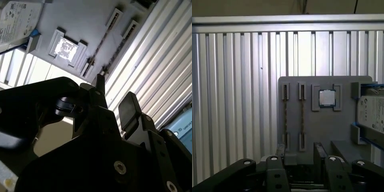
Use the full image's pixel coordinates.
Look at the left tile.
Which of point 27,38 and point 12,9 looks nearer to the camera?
point 12,9

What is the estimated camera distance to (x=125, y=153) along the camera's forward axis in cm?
7.7

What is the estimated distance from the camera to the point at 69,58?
32.1 cm

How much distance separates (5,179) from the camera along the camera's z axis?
0.062 meters

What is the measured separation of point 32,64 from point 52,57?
0.191 feet

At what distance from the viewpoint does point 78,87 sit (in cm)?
11.0

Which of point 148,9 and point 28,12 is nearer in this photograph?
point 28,12

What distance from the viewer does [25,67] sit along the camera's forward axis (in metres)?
0.356

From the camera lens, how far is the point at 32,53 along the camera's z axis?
332mm

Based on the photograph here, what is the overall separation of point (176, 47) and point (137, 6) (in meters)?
0.117

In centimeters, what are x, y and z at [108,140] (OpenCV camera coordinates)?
(0.6, 2.0, 7.2)

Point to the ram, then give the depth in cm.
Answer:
[101, 42], 31.3 cm

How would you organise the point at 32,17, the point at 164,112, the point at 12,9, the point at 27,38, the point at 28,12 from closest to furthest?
the point at 12,9
the point at 28,12
the point at 32,17
the point at 27,38
the point at 164,112

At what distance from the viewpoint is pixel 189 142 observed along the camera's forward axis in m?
0.403

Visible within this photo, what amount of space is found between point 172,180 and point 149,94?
33.0 centimetres

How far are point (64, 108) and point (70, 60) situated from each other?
24.0cm

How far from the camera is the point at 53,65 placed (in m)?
0.349

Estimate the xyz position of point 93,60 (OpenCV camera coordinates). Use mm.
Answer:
(-4, -74, 331)
